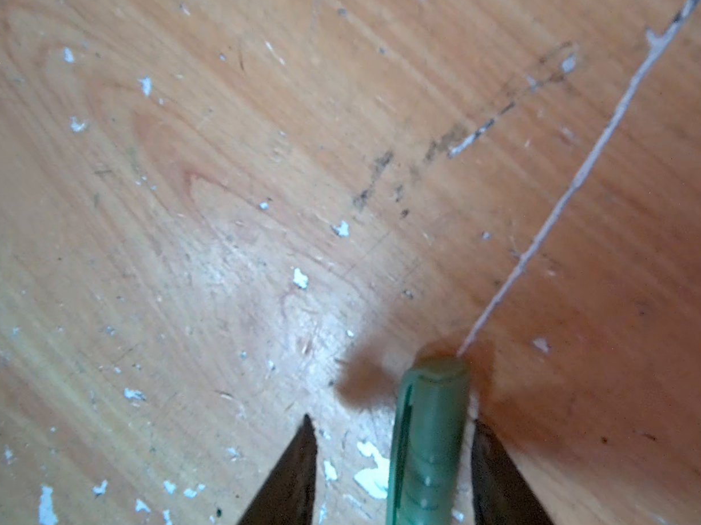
* **the green cap at pixel 427,465 L-R distance from jaws:** right: 0.4 inches
* **the green cap at pixel 427,465 depth estimate:** 3.6 inches
